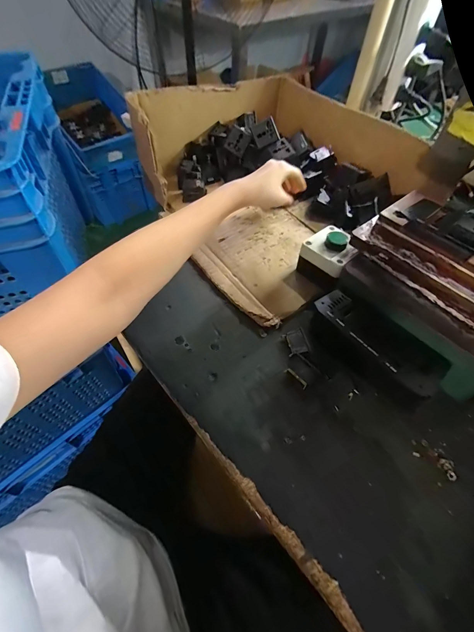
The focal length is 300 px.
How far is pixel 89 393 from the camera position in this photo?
2.266 ft

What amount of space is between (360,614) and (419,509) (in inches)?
3.87

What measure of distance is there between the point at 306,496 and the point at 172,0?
1581 millimetres

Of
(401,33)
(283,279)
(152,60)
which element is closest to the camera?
(283,279)

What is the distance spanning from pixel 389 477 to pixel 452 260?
0.231 meters

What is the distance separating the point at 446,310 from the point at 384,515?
0.218 meters

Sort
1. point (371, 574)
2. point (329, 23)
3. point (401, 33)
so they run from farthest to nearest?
1. point (329, 23)
2. point (401, 33)
3. point (371, 574)

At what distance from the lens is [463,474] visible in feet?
0.958

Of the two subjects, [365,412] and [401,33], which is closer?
[365,412]

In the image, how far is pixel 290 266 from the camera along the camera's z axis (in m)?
0.452

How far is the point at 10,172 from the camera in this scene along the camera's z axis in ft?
0.975

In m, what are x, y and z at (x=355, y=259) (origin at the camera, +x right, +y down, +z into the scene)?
(0.153, -0.073, 0.388)

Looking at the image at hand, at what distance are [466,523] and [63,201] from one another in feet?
2.301

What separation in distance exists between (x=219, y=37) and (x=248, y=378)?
4.538 feet

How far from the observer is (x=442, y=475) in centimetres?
29.2

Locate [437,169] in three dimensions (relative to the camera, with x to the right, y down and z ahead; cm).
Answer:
(27.5, -20.1, 41.1)

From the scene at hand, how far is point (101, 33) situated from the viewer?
966 millimetres

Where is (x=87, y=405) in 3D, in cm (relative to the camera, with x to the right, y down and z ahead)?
(-35.3, 21.3, 71.1)

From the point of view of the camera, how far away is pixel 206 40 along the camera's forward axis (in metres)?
1.160

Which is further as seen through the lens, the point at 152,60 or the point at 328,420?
the point at 152,60

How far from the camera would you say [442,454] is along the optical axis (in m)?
0.302

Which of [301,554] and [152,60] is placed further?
[152,60]

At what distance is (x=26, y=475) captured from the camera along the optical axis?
26.61 inches
